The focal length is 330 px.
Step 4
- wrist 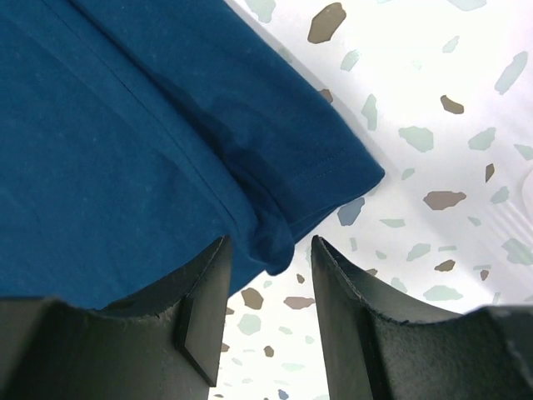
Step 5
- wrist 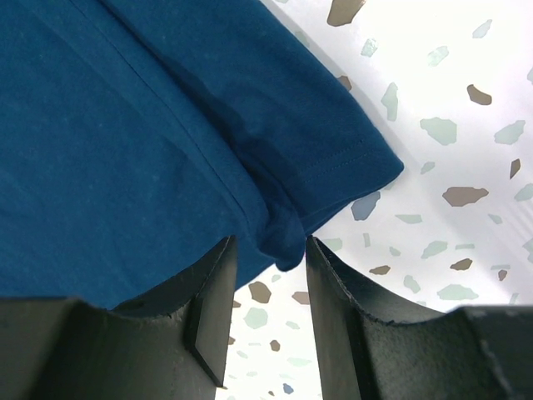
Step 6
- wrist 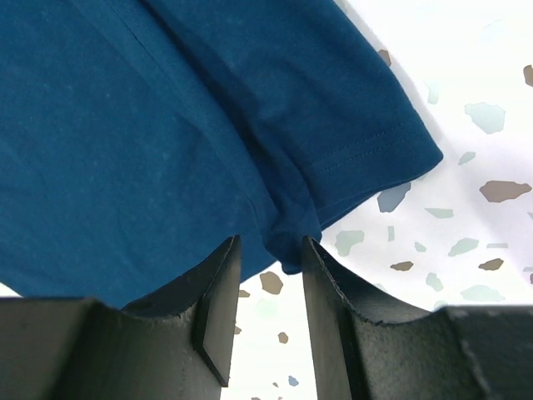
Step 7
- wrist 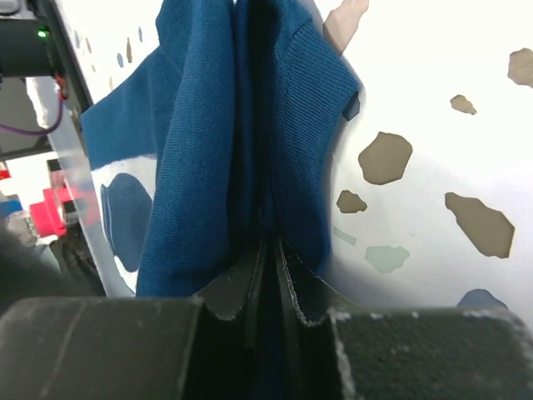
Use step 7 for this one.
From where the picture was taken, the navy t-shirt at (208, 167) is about 10.9 cm away.
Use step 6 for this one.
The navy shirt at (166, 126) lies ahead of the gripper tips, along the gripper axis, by 6.1 cm.
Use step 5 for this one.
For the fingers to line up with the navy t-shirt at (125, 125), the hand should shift 8.2 cm to the left.
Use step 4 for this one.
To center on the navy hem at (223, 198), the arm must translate left.
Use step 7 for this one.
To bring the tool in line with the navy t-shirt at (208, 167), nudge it left.
